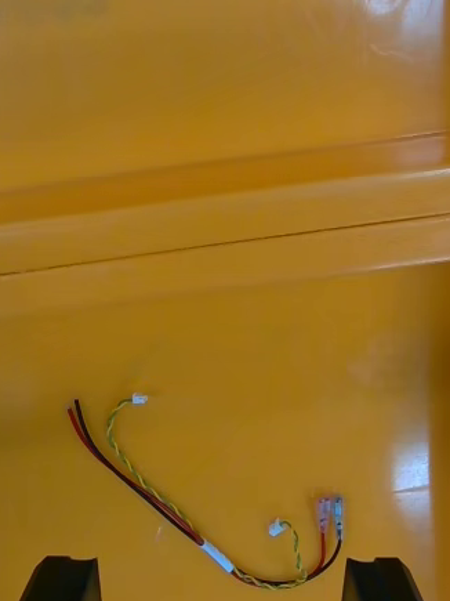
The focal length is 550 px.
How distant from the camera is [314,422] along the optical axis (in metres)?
0.264

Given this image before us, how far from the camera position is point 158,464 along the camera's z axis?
26.6 cm

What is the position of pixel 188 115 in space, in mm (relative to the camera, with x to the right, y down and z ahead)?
(-14, -73, 217)

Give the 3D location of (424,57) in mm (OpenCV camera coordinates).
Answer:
(79, -96, 215)

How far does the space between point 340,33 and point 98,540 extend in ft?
0.856

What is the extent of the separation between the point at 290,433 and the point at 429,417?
0.228 ft

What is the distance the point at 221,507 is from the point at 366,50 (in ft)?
0.723

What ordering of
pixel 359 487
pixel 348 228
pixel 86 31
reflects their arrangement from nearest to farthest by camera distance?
pixel 348 228 < pixel 86 31 < pixel 359 487

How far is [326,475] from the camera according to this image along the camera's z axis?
0.274 meters

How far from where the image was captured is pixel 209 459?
267mm

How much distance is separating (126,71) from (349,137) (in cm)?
9.3

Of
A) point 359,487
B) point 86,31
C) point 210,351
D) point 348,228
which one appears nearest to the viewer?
point 348,228

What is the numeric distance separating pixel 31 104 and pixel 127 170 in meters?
0.044

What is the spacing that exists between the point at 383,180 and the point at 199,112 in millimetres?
86

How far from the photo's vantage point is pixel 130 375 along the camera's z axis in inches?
9.87

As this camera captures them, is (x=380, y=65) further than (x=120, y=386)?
No

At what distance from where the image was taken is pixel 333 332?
0.250 meters

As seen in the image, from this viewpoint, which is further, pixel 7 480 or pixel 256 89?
pixel 7 480

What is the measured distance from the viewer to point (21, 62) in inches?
8.17

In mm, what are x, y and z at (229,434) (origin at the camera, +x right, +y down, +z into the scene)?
(2, 65, 263)

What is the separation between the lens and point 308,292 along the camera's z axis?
24.3 centimetres

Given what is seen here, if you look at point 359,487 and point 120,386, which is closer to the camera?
point 120,386

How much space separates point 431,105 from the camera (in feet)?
0.726
